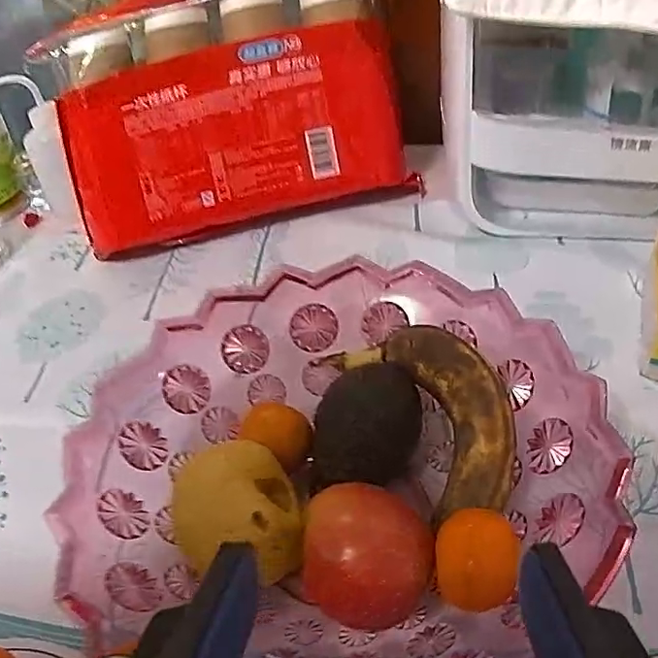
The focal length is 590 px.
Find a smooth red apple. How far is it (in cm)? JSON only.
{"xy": [366, 544], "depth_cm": 24.2}
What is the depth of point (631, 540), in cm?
22.6
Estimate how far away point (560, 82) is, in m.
0.363
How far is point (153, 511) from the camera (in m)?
0.293
